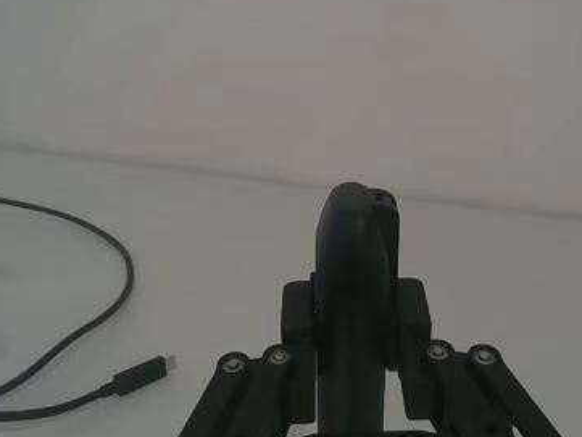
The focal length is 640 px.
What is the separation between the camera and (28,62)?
59.1cm

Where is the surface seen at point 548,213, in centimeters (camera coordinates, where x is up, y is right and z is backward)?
(0.4, 22.1, -53.1)

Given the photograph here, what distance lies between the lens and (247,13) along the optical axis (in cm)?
51.3

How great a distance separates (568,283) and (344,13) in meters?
0.27

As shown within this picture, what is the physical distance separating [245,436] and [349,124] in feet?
1.45

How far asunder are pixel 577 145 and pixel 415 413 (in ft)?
1.38

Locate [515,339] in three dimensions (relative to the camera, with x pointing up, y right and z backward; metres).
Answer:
(-0.067, 0.124, -0.348)

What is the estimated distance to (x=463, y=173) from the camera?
0.54m

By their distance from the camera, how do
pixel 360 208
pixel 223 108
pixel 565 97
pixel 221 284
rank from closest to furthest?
1. pixel 360 208
2. pixel 221 284
3. pixel 565 97
4. pixel 223 108

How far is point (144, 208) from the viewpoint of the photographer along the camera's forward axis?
20.00 inches

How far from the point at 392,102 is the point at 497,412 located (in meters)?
0.42

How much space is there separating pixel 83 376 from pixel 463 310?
217mm

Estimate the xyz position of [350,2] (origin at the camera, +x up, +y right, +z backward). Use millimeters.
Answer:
(171, 47, -490)

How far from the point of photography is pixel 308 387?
0.15 meters

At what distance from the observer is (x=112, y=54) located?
56.7 cm

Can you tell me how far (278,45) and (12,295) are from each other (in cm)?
27.7

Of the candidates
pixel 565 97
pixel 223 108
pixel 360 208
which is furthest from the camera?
pixel 223 108

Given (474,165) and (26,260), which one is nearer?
(26,260)

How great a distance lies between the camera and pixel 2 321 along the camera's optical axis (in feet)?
1.31

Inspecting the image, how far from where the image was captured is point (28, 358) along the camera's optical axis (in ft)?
1.20

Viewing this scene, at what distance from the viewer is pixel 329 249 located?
0.503 ft

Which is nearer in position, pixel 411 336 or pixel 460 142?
pixel 411 336

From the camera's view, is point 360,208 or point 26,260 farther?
point 26,260
